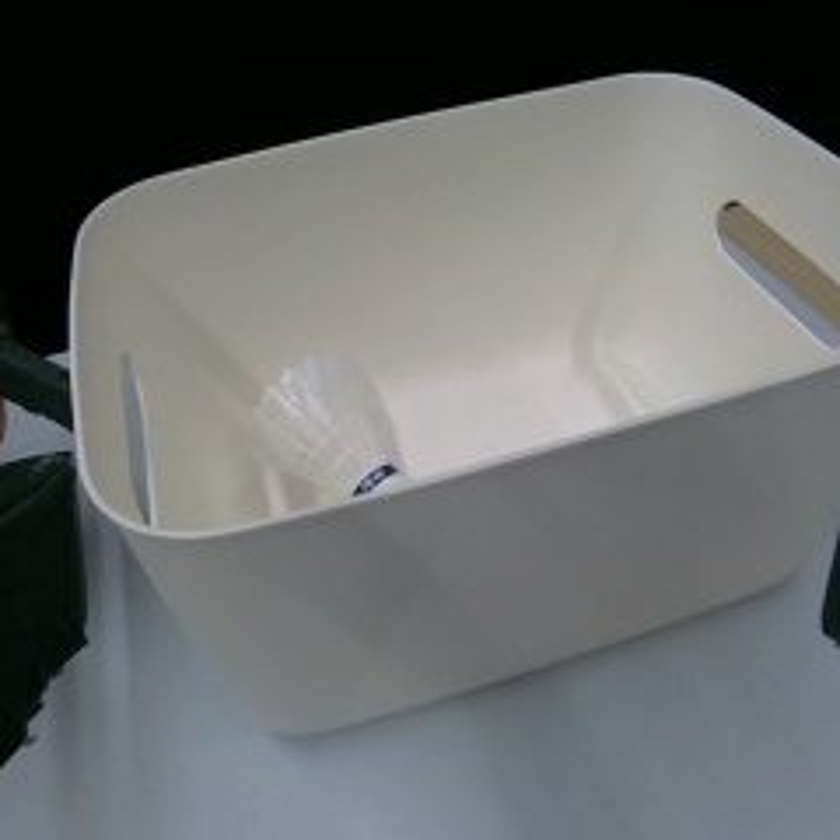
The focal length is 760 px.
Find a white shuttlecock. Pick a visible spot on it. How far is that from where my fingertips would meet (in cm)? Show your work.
Where the fingertips would meet: pixel (436, 464), depth: about 11.2 cm
White shuttlecock: pixel (313, 425), depth: about 34.8 cm
Ahead = object depth - fingertip depth = 34.8 - 11.2 = 23.6 cm
Right of the fingertips: about -3.8 cm
Down from the fingertips: about -0.4 cm
Total distance = sqrt(ahead^2 + right^2 + down^2) = sqrt(23.6^2 + (-3.8)^2 + (-0.4)^2) = 23.9 cm
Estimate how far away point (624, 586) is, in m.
0.253
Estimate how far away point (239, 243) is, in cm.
32.0
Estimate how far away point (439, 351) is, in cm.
39.6
